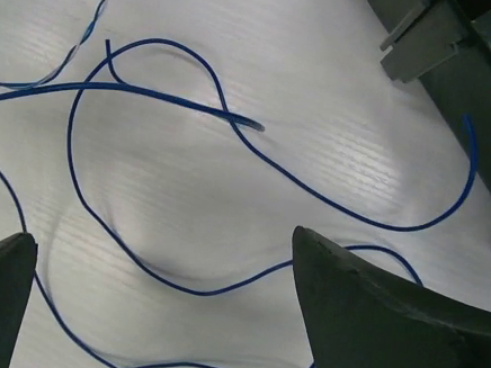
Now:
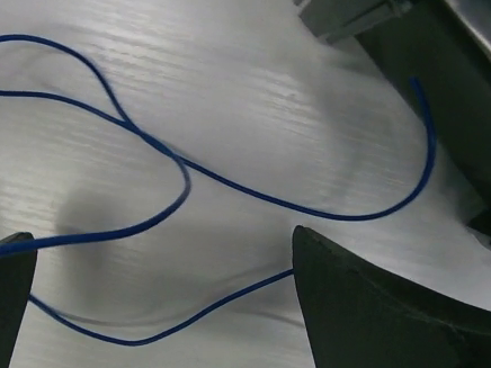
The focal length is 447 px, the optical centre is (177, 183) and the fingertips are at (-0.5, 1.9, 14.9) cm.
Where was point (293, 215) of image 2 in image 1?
[347, 220]
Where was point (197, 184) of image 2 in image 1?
[276, 180]
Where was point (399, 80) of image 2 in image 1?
[454, 121]
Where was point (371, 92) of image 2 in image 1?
[431, 131]
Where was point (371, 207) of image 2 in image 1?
[416, 222]
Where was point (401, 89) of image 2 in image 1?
[456, 129]
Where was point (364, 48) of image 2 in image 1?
[430, 96]
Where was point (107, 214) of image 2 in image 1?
[197, 190]
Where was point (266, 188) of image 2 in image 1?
[332, 195]
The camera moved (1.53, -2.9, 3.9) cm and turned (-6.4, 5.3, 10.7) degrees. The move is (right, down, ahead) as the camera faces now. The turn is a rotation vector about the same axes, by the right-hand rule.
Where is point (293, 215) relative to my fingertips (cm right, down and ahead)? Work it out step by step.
Match in image 1: (347, 220)
Lens distortion: small
With the camera's turn undone = (347, 220) rotated by (6.4, -5.3, -10.7) degrees = (301, 142)
Shift in y = 142 - 215 = -73 px
Pixels from centre = 142 - 183 = -41 px
Depth = (focal length * move down - pixels from centre * move ahead) / shift = (447 * (-2.9) - (-41) * 3.9) / (-73) = (-1296.3 - (-159.9)) / (-73) = -1136.4 / (-73) = 15.6 cm
Right of the camera = (x - centre x) * depth / focal length = (293 - 177) * 15.6 / 447 = 4.0 cm
Down from the camera = (y - centre y) * depth / focal length = (215 - 183) * 15.6 / 447 = 1.1 cm
From the fingertips = (right, down, depth) - fingertips = (4.0, 1.1, 15.6) - (-0.5, 1.9, 14.9) = (4.5, -0.8, 0.7) cm
If I closed now, would that point be between the fingertips? maybe
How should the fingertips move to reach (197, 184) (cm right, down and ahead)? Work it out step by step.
Match in image 1: (276, 180)
Lens distortion: small
With the camera's turn undone = (276, 180) rotated by (6.4, -5.3, -10.7) degrees = (227, 116)
Shift in y = 116 - 184 = -68 px
Pixels from centre = 116 - 183 = -67 px
Depth = (focal length * move down - pixels from centre * move ahead) / shift = (447 * (-2.9) - (-67) * 3.9) / (-68) = (-1296.3 - (-261.3)) / (-68) = -1035 / (-68) = 15.2 cm
Right of the camera = (x - centre x) * depth / focal length = (197 - 177) * 15.2 / 447 = 0.7 cm
Down from the camera = (y - centre y) * depth / focal length = (184 - 183) * 15.2 / 447 = 0.0 cm
From the fingertips = (right, down, depth) - fingertips = (0.7, 0.0, 15.2) - (-0.5, 1.9, 14.9) = (1.2, -1.9, 0.3) cm
If I closed now, would that point be between the fingertips? no
